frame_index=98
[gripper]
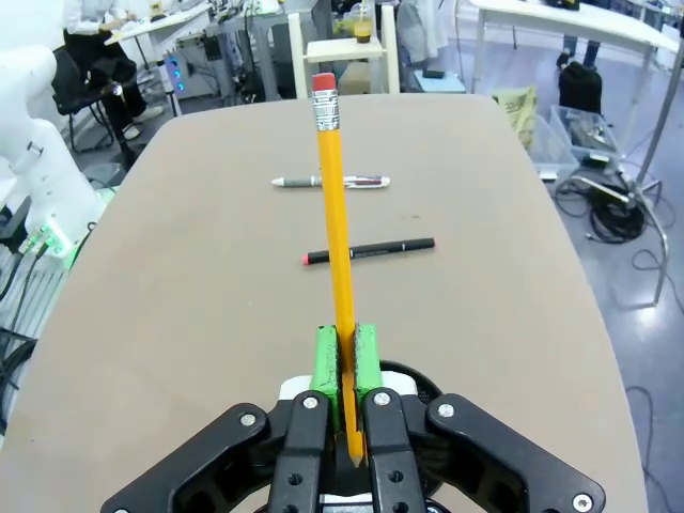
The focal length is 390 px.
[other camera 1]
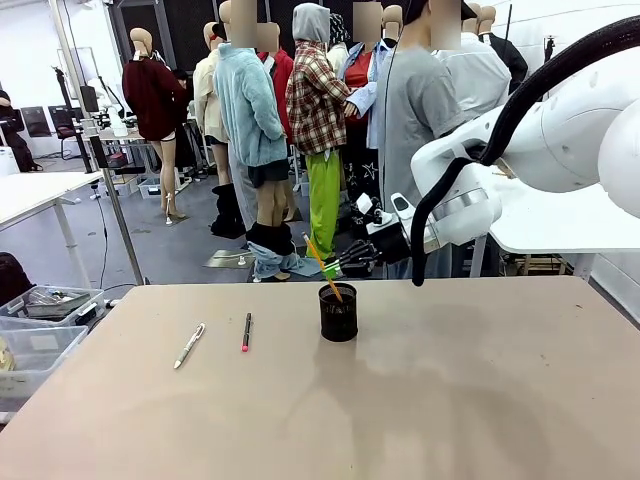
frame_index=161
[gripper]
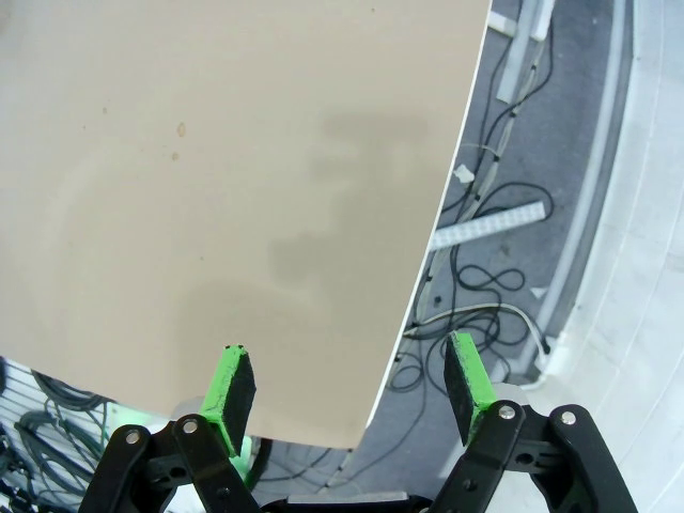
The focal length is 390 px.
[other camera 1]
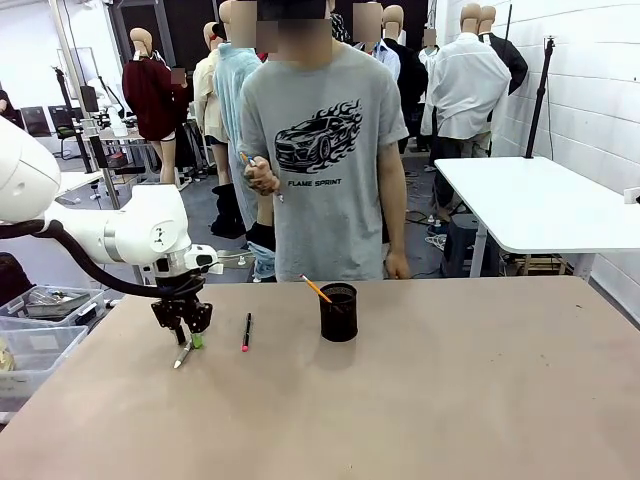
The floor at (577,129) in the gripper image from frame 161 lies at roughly 123 centimetres from the camera.
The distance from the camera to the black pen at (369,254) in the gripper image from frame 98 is 38 centimetres.
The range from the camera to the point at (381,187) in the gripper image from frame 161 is 32 centimetres.
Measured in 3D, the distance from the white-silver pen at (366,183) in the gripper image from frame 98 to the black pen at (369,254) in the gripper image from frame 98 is 11 centimetres.
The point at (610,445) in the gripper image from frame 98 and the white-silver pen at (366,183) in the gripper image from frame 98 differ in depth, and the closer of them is the point at (610,445) in the gripper image from frame 98.
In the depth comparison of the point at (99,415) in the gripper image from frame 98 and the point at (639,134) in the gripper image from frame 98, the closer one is the point at (99,415) in the gripper image from frame 98.
